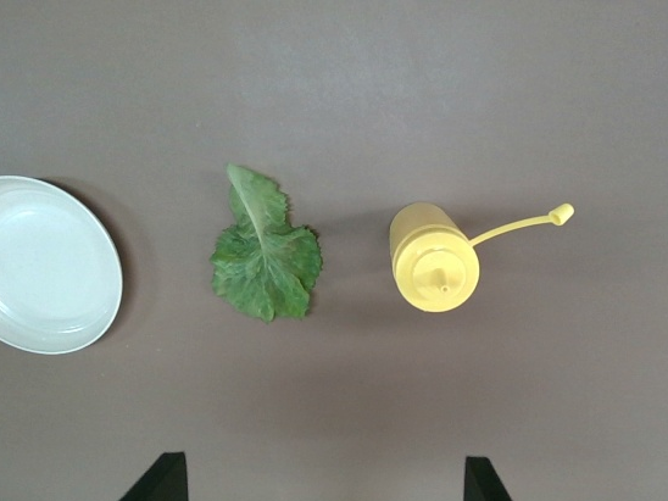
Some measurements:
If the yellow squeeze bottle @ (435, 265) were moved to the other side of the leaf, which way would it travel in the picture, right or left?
left
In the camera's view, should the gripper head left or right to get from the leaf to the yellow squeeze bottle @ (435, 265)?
right
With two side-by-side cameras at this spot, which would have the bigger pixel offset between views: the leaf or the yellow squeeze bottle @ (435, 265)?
the yellow squeeze bottle
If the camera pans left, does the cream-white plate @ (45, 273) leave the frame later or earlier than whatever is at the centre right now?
later
